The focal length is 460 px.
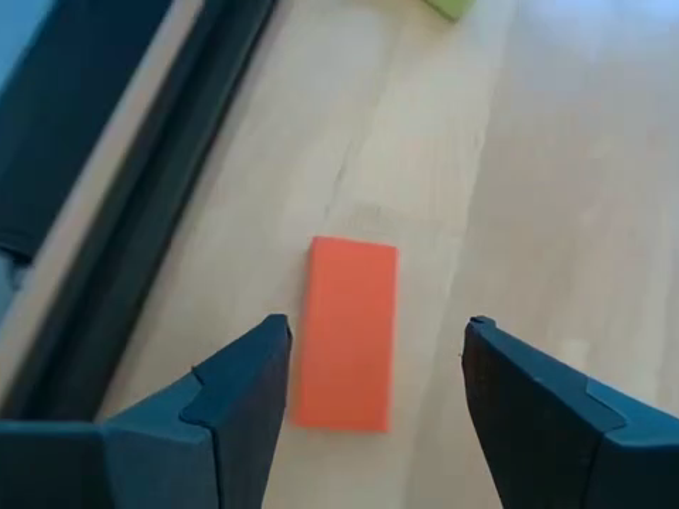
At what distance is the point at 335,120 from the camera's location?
0.186m

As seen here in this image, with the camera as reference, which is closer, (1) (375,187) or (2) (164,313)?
(2) (164,313)

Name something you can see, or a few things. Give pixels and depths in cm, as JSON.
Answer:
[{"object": "small red block", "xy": [348, 331], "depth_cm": 15.0}]

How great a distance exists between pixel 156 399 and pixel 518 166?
0.179m

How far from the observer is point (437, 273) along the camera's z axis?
0.177m

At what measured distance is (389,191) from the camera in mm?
182

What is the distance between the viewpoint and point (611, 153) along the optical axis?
21.2cm

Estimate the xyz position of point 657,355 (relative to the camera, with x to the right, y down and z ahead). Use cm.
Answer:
(13.0, 4.1, 18.7)

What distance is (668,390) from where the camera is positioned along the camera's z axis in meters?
0.183

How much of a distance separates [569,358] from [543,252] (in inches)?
1.70

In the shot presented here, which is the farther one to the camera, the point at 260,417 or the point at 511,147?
the point at 511,147

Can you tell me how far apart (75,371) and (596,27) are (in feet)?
0.903

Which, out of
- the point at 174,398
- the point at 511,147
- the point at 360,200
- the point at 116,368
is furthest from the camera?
the point at 511,147

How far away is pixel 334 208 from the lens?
17.5cm

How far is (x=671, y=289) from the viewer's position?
0.647 ft

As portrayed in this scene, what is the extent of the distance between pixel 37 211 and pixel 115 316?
43.0 centimetres

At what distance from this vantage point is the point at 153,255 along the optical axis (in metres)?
0.148

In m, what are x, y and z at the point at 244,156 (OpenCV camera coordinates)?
(-0.036, -0.037, 0.173)
